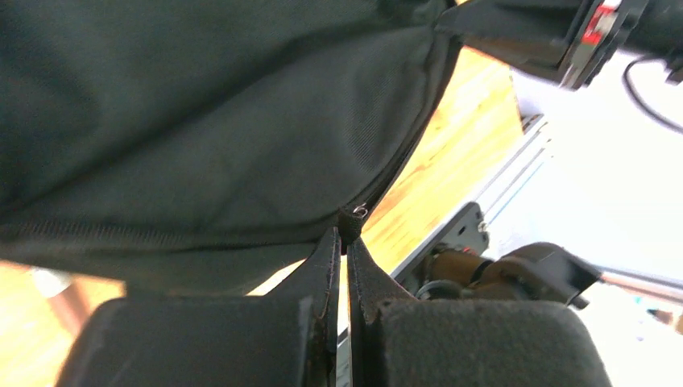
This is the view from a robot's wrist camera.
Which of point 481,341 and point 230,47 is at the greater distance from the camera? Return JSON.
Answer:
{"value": "point 230,47"}
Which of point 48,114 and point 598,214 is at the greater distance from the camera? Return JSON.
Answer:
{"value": "point 598,214"}
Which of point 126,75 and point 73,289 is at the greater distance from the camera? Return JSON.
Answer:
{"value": "point 73,289"}
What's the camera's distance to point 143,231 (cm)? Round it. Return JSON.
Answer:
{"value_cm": 18}
